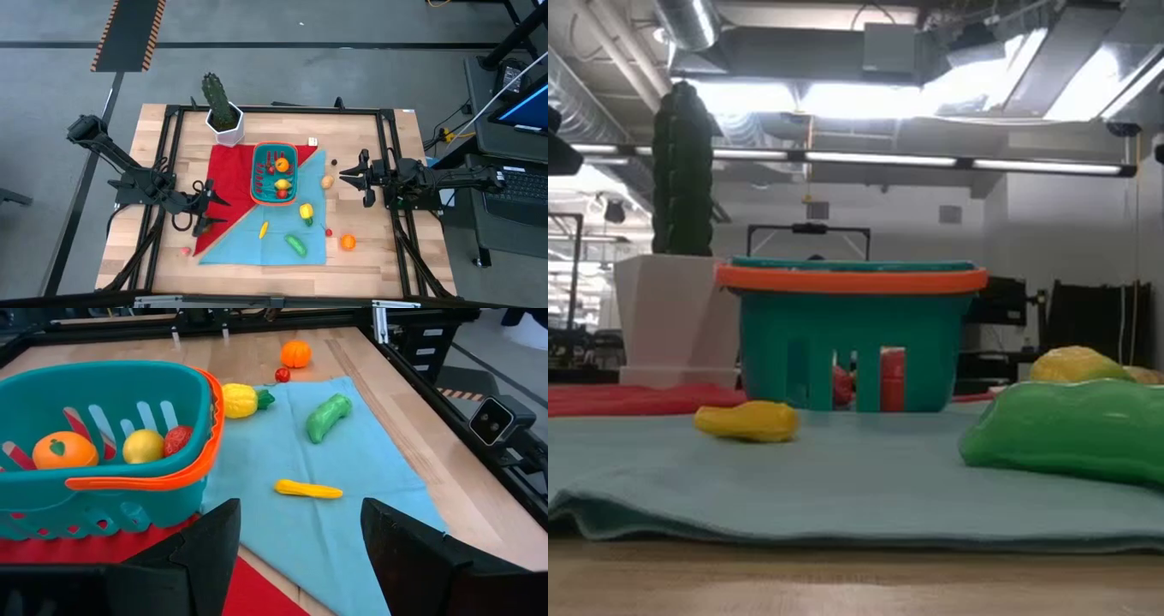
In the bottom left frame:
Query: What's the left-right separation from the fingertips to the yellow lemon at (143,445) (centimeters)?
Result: Left by 14.9 centimetres.
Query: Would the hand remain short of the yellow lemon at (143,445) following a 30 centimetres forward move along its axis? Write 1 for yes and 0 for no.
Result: 0
